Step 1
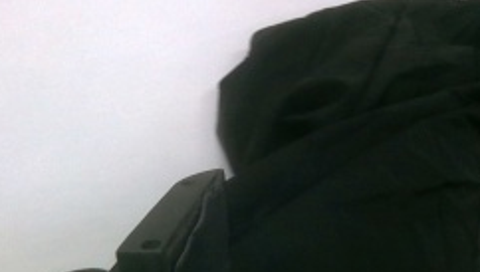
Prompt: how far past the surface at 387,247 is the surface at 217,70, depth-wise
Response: 10.8 cm

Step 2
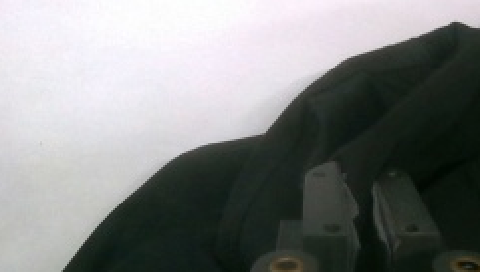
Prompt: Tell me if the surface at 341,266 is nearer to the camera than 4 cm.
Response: nope

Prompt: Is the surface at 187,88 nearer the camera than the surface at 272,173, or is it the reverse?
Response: the surface at 272,173

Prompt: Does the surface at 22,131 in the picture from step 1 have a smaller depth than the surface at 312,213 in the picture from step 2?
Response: nope

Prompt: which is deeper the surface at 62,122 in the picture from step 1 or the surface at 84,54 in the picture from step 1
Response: the surface at 84,54 in the picture from step 1

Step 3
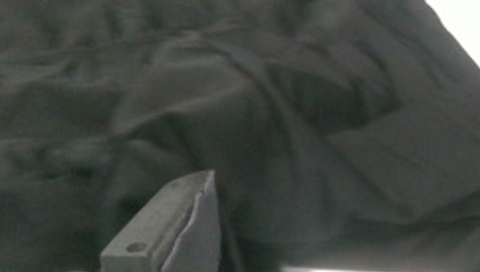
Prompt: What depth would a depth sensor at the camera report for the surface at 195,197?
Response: 9.2 cm

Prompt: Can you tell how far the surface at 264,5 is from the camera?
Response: 28.1 cm

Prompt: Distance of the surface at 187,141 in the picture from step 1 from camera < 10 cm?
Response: nope

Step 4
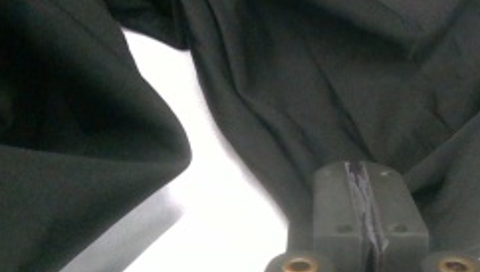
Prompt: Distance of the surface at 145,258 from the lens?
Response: 10.8 cm

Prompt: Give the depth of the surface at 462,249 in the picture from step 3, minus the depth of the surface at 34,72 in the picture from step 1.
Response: -11.0 cm

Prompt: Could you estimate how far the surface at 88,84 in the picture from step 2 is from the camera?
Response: 21.9 cm

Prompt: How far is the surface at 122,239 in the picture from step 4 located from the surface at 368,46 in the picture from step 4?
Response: 11.2 cm

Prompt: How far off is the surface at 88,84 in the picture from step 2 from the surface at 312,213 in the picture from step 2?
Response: 16.3 cm

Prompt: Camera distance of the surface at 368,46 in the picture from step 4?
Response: 16.4 cm

